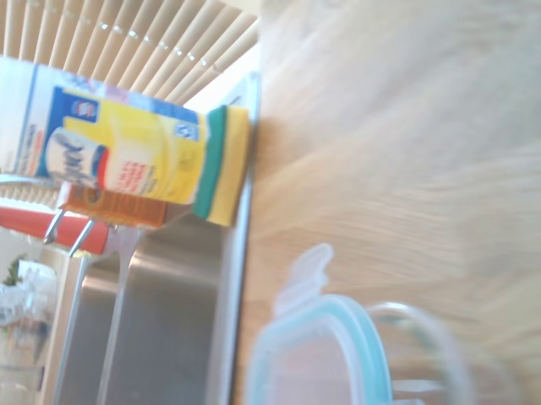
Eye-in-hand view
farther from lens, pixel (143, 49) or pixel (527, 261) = pixel (143, 49)
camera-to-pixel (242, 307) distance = 418 mm
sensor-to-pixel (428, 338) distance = 243 mm
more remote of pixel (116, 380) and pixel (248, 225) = pixel (116, 380)
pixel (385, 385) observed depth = 256 mm
